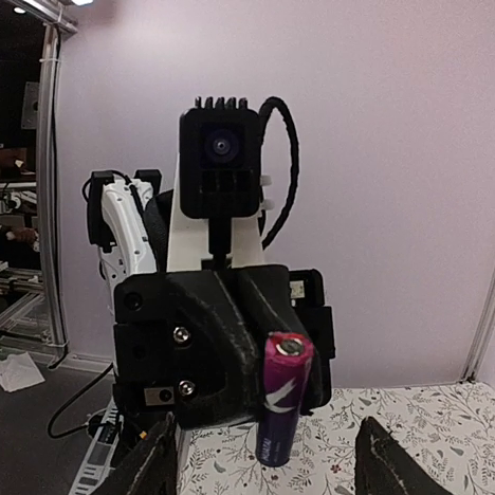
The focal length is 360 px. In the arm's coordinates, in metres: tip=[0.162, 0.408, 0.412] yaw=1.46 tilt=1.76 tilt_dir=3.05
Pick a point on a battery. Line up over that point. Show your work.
Battery: pixel (282, 407)
Going straight down, the gripper lands at: (263, 435)
Offset right in the image ≈ 0.002 m
Offset up in the image ≈ -0.013 m (measured in the arm's xy plane; from this camera angle, the point appears above the landing spot)
Image right, in the arm's axes = (cos(yaw), sin(yaw)) = (cos(1.46), sin(1.46)) = (0.111, 0.994)
Image up, in the arm's axes = (-sin(yaw), cos(yaw)) = (-0.994, 0.111)
Move = offset right × image right + offset up × image up = 0.002 × (0.111, 0.994) + (-0.013) × (-0.994, 0.111) = (0.013, 0.001) m
Target = tip + move = (0.162, 0.408) + (0.013, 0.001) = (0.175, 0.409) m
Distance to move = √(0.013² + 0.001²) = 0.013 m
Lined up already (within 0.02 m)? 0.013 < 0.02, so yes
